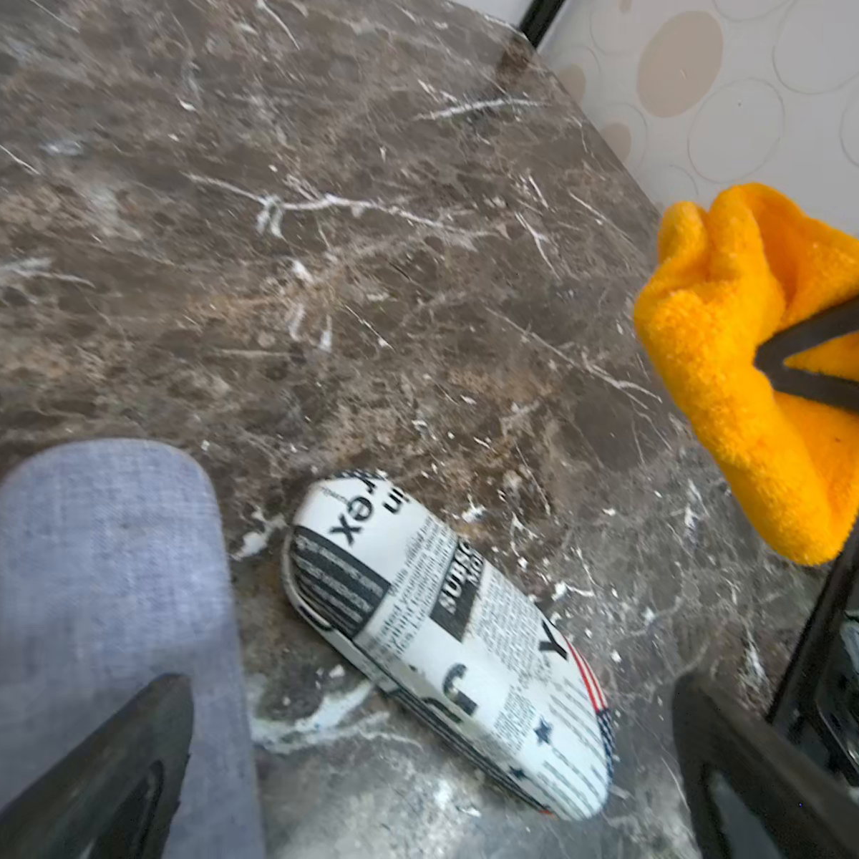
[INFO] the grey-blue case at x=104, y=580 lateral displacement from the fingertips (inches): 4 left
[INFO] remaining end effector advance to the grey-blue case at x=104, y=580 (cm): 4
